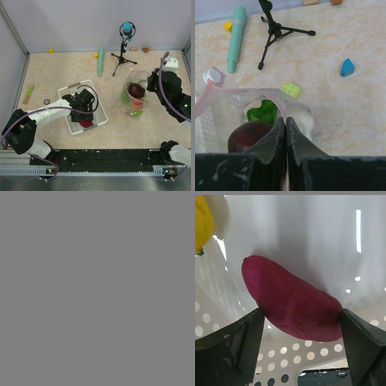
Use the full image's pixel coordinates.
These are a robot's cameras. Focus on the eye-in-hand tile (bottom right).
Question: Check the distance from my fingertips to the dark maroon root seen at (296, 302). No need to be exact.
Answer: The dark maroon root seen at (296, 302) is 23 mm away.

